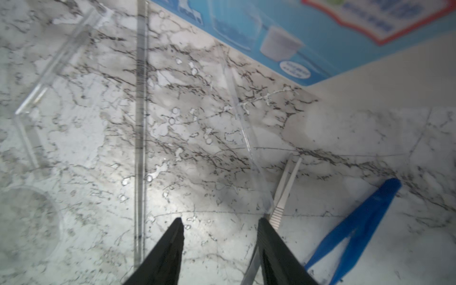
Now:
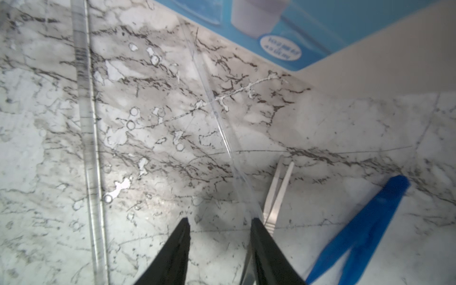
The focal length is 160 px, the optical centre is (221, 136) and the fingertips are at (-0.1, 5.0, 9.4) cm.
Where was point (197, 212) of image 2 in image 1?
[219, 195]
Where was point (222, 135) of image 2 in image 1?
[243, 134]
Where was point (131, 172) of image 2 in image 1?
[169, 158]
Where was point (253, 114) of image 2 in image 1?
[269, 118]
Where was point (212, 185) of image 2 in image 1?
[232, 174]
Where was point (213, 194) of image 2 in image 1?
[233, 181]
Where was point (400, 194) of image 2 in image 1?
[393, 195]
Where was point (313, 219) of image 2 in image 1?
[316, 210]
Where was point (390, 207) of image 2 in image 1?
[383, 205]
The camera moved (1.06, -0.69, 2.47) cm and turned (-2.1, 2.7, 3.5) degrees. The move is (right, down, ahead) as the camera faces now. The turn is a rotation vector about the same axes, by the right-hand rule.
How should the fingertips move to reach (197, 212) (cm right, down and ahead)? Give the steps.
Same point in image 1: (219, 195)
Lens distortion: small
Corrected for the turn = (219, 195) rotated by (2.1, -2.7, -3.5) degrees = (215, 189)
Disparity in y = 189 - 212 = -23 px
Pixels from centre = 189 - 136 = 53 px
Depth = (focal length * move down - pixels from centre * move ahead) / disparity = (160 * (-0.69) - 53 * 2.47) / (-23) = (-110.4 - 130.91) / (-23) = -241.31 / (-23) = 10.5 cm
Right of the camera: about -1.5 cm
Down from the camera: about 4.7 cm
From the fingertips = (right, down, depth) - fingertips = (-1.5, 4.7, 10.5) - (-0.1, 5.0, 9.4) = (-1.4, -0.3, 1.1) cm
Is that point where the fingertips would close? maybe
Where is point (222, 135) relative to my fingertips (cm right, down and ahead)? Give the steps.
Same point in image 1: (243, 134)
Lens distortion: small
Corrected for the turn = (243, 134) rotated by (2.1, -2.7, -3.5) degrees = (235, 127)
Disparity in x = 235 - 222 = 13 px
Pixels from centre = 235 - 221 = 14 px
Depth = (focal length * move right - pixels from centre * move ahead) / disparity = (160 * 1.06 - 14 * 2.47) / 13 = (169.6 - 34.58) / 13 = 135.02 / 13 = 10.4 cm
Right of the camera = (x - centre x) * depth / focal length = (222 - 221) * 10.4 / 160 = 0.1 cm
Down from the camera = (y - centre y) * depth / focal length = (135 - 136) * 10.4 / 160 = -0.1 cm
From the fingertips = (right, down, depth) - fingertips = (0.1, -0.1, 10.4) - (-0.1, 5.0, 9.4) = (0.2, -5.1, 1.0) cm
Is that point where the fingertips would close? no
